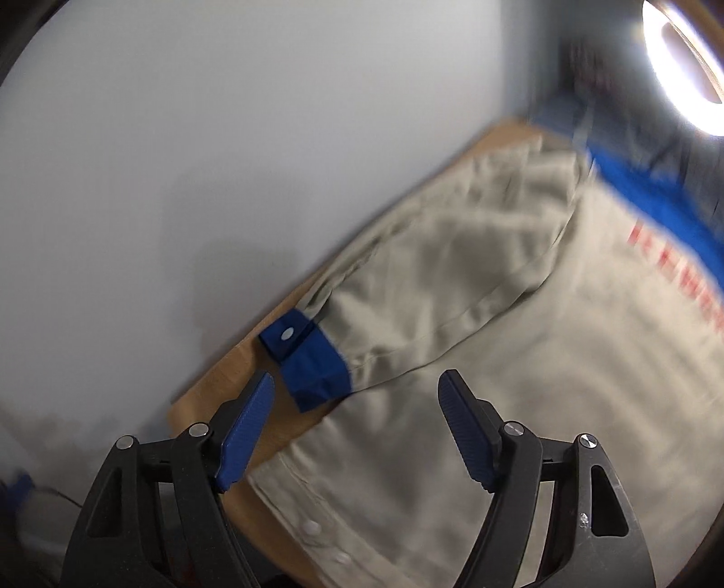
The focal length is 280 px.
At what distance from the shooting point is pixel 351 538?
150 mm

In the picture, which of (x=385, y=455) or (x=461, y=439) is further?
(x=385, y=455)

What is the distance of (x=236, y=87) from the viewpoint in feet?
0.496

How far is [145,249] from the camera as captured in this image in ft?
0.562

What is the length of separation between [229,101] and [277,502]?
313 mm

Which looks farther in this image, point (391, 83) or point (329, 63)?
point (391, 83)

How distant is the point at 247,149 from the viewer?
7.56 inches

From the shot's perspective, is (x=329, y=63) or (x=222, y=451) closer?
(x=222, y=451)

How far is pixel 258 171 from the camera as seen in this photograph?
8.28 inches

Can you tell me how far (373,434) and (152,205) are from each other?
9.37 inches

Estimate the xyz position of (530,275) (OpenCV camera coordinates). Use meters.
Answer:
(0.137, -0.021, 0.190)

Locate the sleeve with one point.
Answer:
(435, 290)

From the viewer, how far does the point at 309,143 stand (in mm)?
229

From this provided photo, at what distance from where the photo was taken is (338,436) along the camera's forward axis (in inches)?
7.67

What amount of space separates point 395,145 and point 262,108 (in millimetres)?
178

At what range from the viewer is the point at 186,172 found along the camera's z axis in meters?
0.166

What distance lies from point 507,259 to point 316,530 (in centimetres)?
25.7

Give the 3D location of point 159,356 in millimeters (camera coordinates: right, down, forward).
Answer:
(-196, 54, 223)
